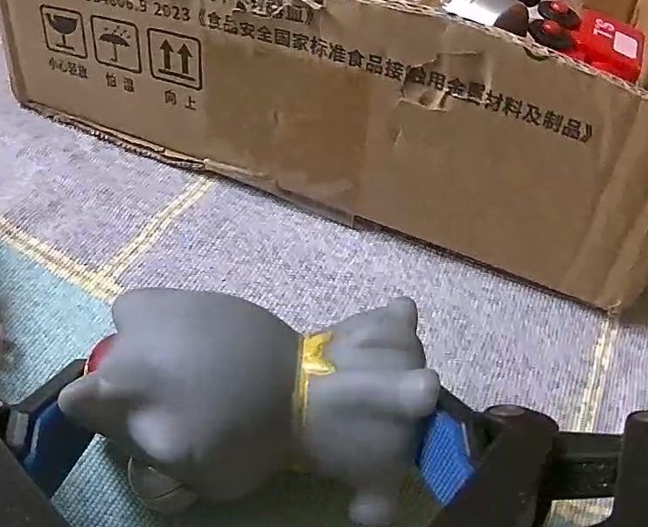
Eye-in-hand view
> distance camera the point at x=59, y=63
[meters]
0.222
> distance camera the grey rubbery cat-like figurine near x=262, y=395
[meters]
0.118
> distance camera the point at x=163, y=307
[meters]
0.123
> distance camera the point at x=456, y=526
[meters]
0.069
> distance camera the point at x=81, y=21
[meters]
0.203
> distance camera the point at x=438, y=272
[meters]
0.211
